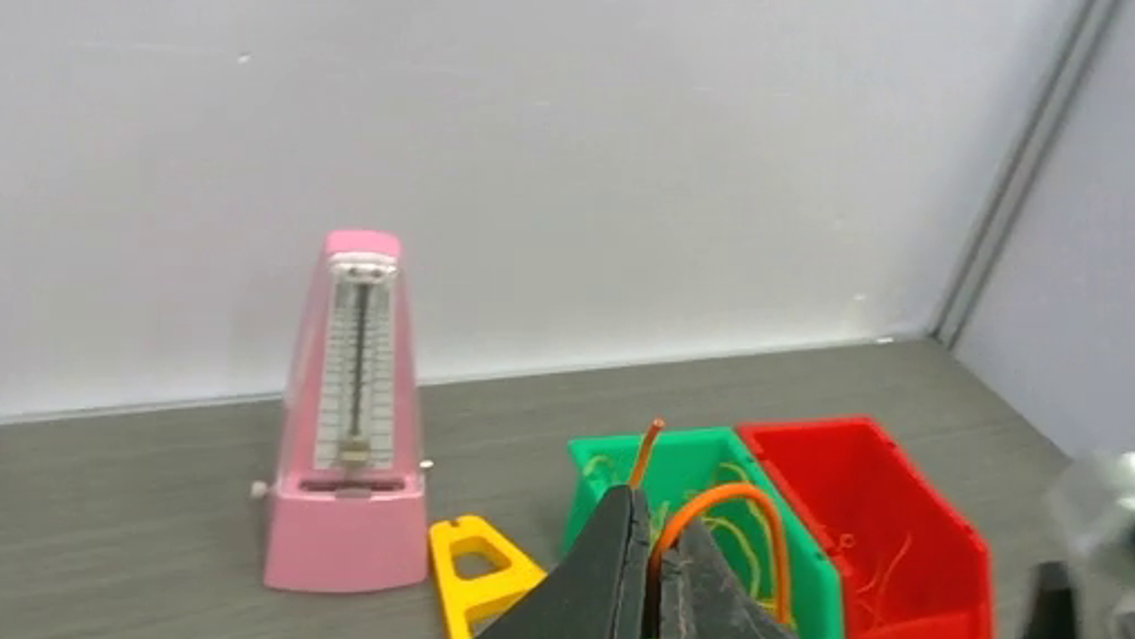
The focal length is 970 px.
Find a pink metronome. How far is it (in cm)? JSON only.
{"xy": [349, 421], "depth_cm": 52.1}
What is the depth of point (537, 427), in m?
0.731
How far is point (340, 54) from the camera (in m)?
0.593
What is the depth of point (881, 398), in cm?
89.0
